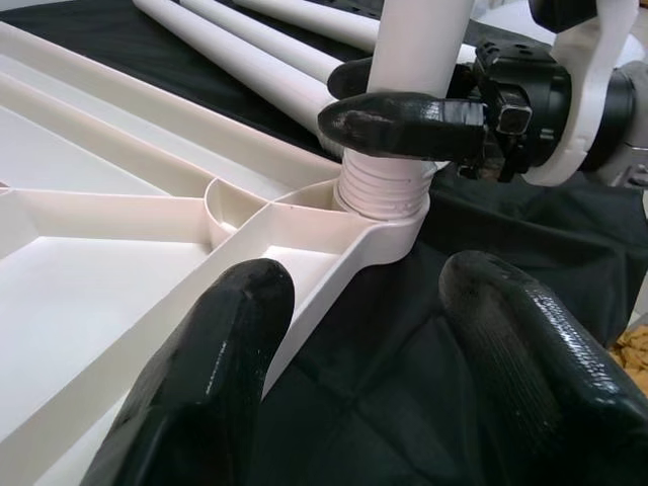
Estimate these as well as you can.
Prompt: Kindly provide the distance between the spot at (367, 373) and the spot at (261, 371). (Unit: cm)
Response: 10.4 centimeters

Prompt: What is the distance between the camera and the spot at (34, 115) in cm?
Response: 25.8 centimeters

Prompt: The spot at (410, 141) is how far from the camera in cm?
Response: 16.3 centimeters

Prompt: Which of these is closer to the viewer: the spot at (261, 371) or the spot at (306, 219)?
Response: The spot at (261, 371)

